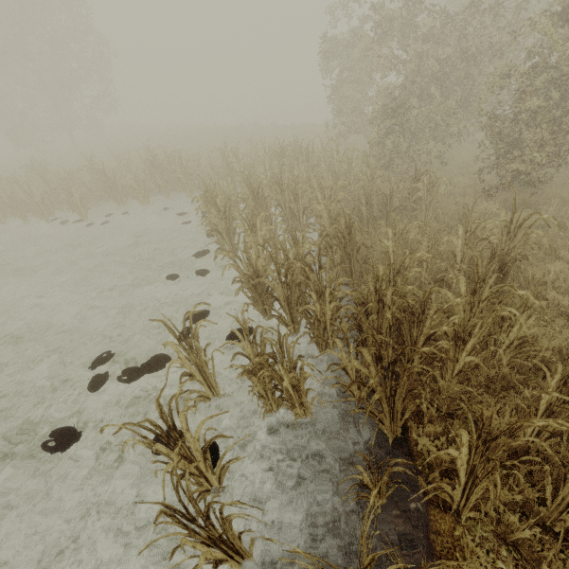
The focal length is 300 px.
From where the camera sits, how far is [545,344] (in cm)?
396

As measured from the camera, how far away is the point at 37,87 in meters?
21.8

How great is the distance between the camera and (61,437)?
176 inches

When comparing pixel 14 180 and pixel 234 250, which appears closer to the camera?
pixel 234 250

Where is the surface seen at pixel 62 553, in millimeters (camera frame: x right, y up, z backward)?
(-2656, -3219, -3618)

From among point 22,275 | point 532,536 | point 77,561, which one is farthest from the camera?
point 22,275

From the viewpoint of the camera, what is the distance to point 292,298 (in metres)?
5.21

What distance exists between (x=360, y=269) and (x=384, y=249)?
3.08 feet

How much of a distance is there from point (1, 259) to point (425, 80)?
52.3 ft

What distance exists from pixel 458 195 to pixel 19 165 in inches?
1242

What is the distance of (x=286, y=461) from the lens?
12.9ft

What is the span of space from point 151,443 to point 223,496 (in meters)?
1.45

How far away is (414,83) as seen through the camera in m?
9.81

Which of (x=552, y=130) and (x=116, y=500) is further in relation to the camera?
(x=552, y=130)

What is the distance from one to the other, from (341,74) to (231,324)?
13.5 meters

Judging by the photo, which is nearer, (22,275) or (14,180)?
(22,275)

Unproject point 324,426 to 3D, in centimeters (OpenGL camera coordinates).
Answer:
(56, -200, -420)

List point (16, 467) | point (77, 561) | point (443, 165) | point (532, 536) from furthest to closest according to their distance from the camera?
point (443, 165), point (16, 467), point (77, 561), point (532, 536)

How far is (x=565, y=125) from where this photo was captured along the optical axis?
6.99 metres

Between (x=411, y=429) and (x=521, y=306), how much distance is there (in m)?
1.99

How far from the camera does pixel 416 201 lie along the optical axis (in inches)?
326

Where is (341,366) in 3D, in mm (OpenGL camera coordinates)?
(614, -885, -3218)

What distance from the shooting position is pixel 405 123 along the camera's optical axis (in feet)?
34.9
